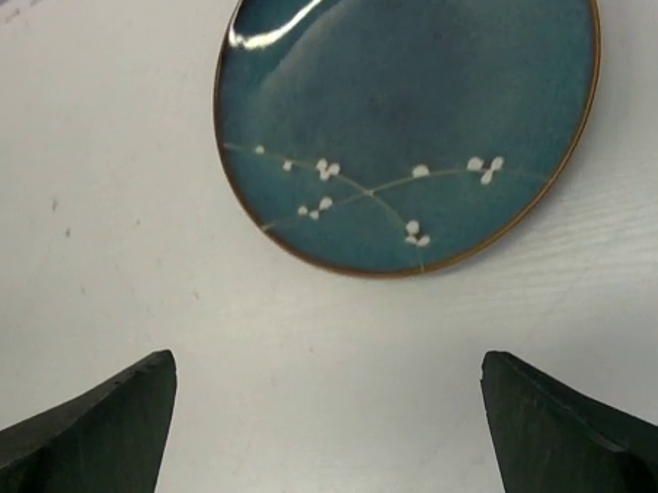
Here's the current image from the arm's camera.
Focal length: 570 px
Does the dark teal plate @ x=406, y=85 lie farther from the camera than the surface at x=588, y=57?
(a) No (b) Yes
b
